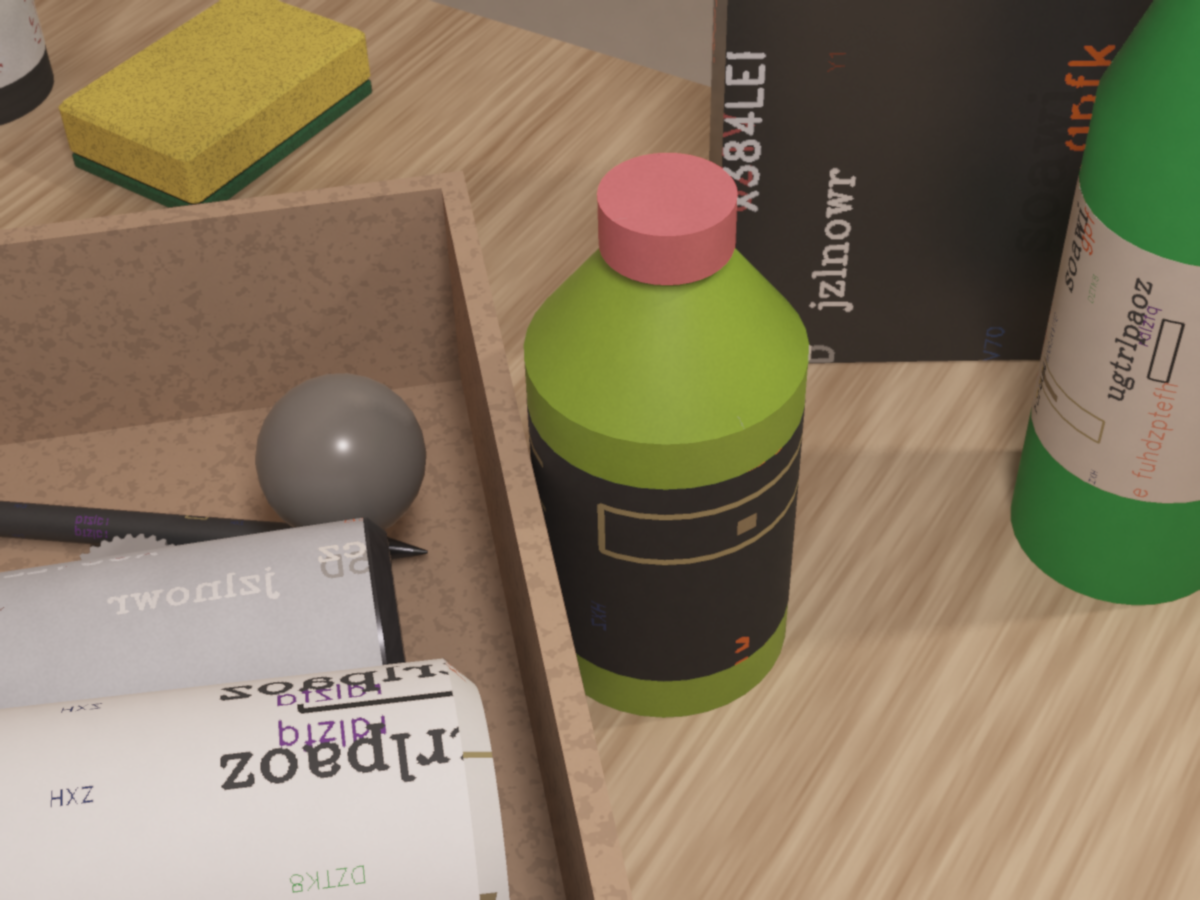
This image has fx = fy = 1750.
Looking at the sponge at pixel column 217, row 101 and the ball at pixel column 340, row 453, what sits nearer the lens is the ball.
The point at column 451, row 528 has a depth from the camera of 49.5 centimetres.
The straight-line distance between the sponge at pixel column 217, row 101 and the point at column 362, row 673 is 31.7 centimetres.
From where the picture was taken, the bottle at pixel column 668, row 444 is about 38.1 centimetres away.
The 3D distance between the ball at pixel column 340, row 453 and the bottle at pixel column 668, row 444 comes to 8.8 centimetres.
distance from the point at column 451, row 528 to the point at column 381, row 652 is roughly 10.9 centimetres
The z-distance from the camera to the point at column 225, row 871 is 31.7 centimetres.
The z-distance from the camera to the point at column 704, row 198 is 37.3 centimetres.
